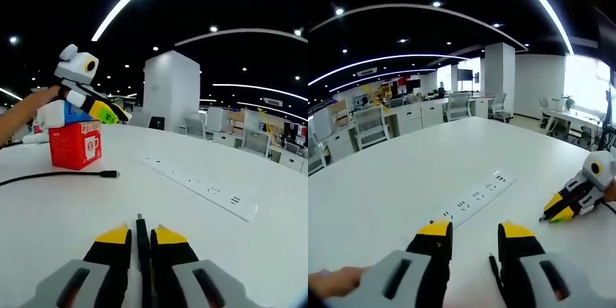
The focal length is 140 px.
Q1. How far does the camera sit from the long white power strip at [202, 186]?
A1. 8.6 inches

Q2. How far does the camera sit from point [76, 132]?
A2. 8.7 inches

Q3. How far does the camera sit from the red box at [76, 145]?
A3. 8.9 inches

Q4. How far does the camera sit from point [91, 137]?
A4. 10.7 inches

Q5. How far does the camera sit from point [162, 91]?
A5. 106.6 inches

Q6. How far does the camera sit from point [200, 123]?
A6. 85.6 inches

